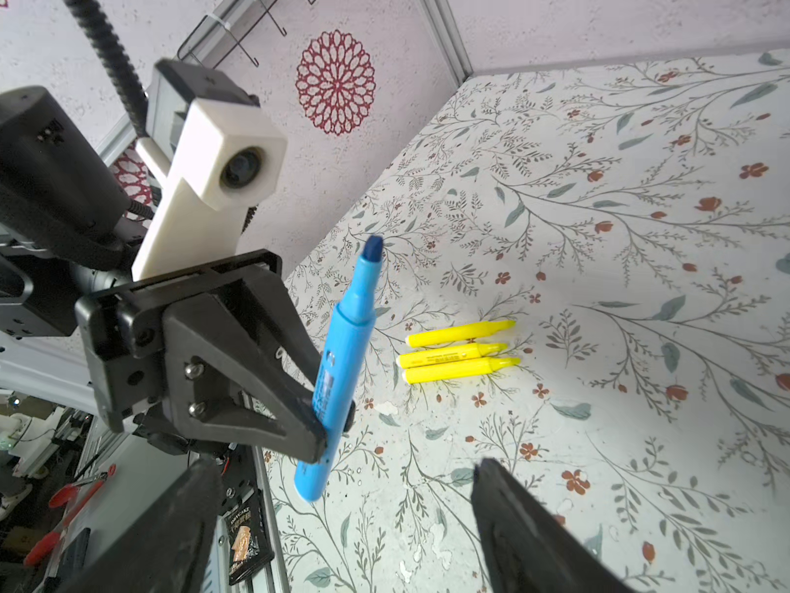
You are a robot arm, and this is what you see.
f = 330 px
The left/right gap between the gripper fingers and the yellow pen at (477, 367) measures 0.129 m to the right.
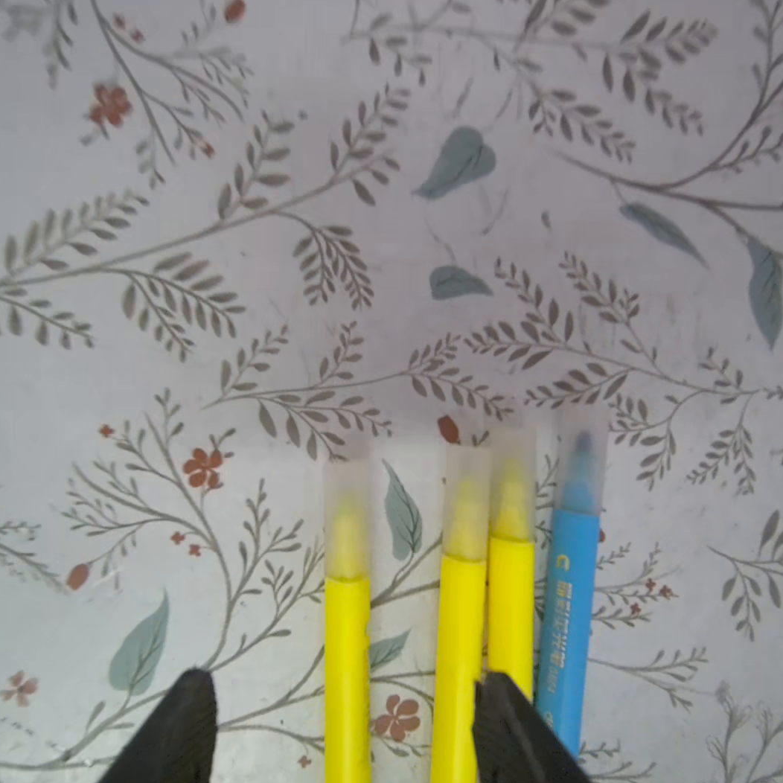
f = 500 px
The left/right gap between the gripper fingers and the yellow pen at (467, 463) measures 0.041 m to the right.
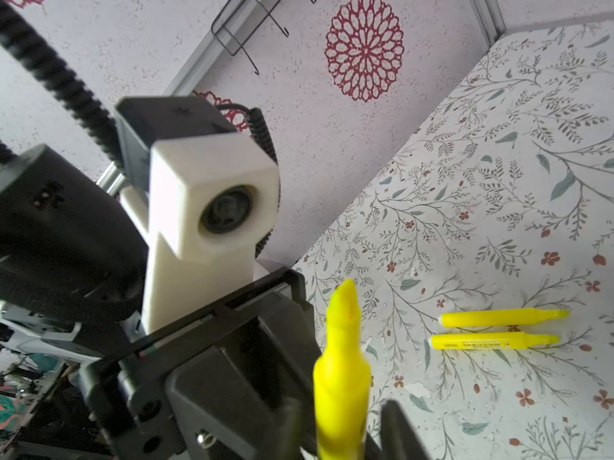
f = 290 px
The left/right gap between the gripper fingers and the yellow pen at (488, 340) measures 0.149 m to the right.
